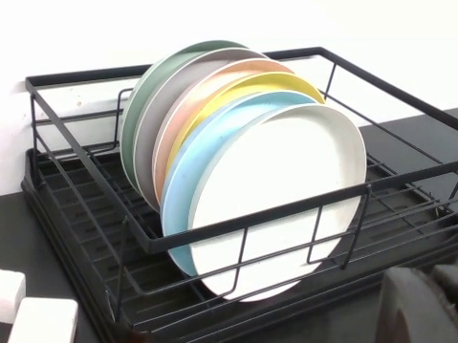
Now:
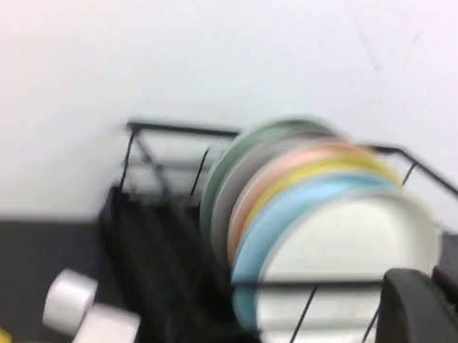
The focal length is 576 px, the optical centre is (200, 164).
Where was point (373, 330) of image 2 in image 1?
[316, 246]
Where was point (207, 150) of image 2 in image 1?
[122, 89]
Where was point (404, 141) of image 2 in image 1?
[322, 42]
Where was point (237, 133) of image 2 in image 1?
[145, 69]
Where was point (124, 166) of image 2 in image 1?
[33, 127]
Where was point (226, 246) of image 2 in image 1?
[154, 193]
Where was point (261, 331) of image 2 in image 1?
[203, 275]
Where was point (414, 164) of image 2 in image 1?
[336, 64]
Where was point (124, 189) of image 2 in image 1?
[40, 150]
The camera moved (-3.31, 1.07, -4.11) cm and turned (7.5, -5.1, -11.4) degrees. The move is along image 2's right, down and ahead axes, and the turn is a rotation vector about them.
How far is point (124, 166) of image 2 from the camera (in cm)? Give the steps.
Same point in image 1: (33, 127)
Lens distortion: small
Corrected for the turn = (33, 127) rotated by (-7.5, 5.1, 11.4) degrees = (90, 176)
Parallax in x = 90 - 124 = -34 px
Pixels from centre = 90 - 200 = -110 px
Depth = (focal length × move right - pixels from centre × move ahead) / parallax = (576 × (-3.31) - (-110) × (-4.11)) / (-34) = (-1906.56 - 452.1) / (-34) = -2358.66 / (-34) = 69.4 cm
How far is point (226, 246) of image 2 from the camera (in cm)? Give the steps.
Same point in image 1: (154, 193)
Lens distortion: small
Corrected for the turn = (154, 193) rotated by (-7.5, 5.1, 11.4) degrees = (192, 264)
Parallax in x = 192 - 226 = -34 px
Pixels from centre = 192 - 200 = -8 px
Depth = (focal length × move right - pixels from centre × move ahead) / parallax = (576 × (-3.31) - (-8) × (-4.11)) / (-34) = (-1906.56 - 32.88) / (-34) = -1939.44 / (-34) = 57.0 cm
